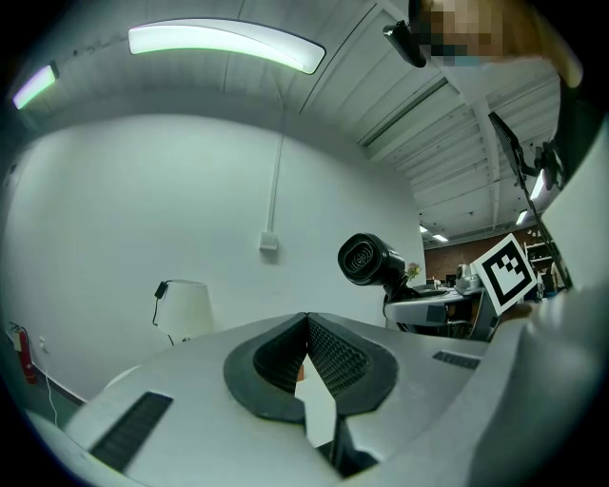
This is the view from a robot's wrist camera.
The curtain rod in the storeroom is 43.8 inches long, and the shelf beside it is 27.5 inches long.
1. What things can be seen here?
There is a gripper, a lampshade, a black rounded device, a black and white square marker, a fire extinguisher, ceiling lights and part of a person.
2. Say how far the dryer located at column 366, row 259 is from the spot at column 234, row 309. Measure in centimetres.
approximately 67.3 centimeters
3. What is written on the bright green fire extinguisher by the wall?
The extinguisher is red, not green.
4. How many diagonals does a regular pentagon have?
A regular pentagon has five diagonals.
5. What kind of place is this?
An indoor workspace or office
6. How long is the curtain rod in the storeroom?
The curtain rod is 43.8 inches long.
